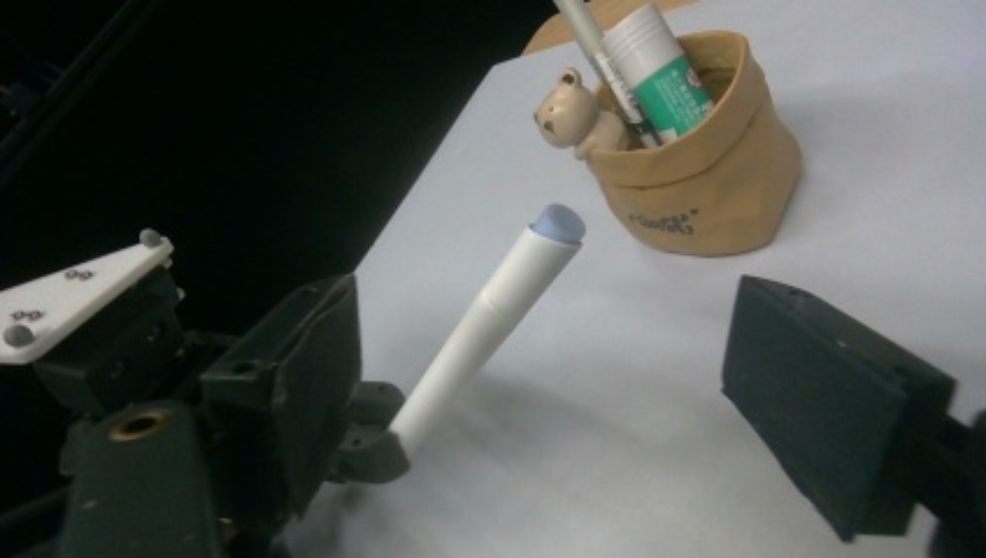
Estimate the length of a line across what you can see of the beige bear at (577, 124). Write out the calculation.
Actual size ≈ 2.4 cm
Endpoints: (554, 145), (599, 105)
Size in pixels = √((599 − 554)² + (145 − 105)²) = 60 px
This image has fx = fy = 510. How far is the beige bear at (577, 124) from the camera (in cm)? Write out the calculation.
Distance = focal length × actual size / size in pixels = 510 × 2.4 / 60 = 20.4 cm
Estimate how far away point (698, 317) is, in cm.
22.7
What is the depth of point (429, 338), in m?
0.363
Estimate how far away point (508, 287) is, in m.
0.120
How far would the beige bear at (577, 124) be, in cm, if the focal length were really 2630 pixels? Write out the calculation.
Distance = focal length × actual size / size in pixels = 2630 × 2.4 / 60 = 105.2 cm
